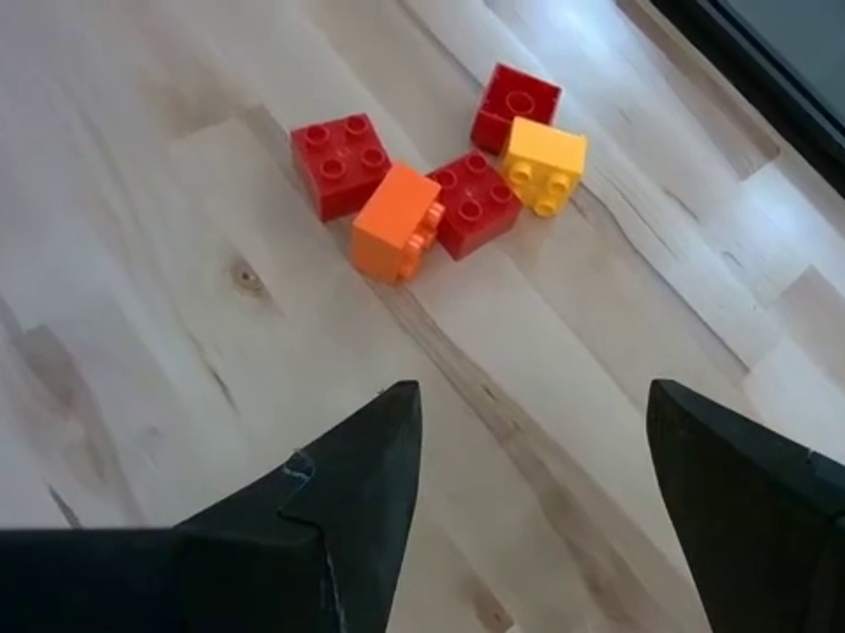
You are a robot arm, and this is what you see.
The yellow cube closer than 30 centimeters to the fingertips?
Yes.
What's the left-right separation from the fingertips to the small orange block? Round it.
4 centimeters to the left.
Estimate how far from the lens the small orange block is. Round it.
20 centimeters.
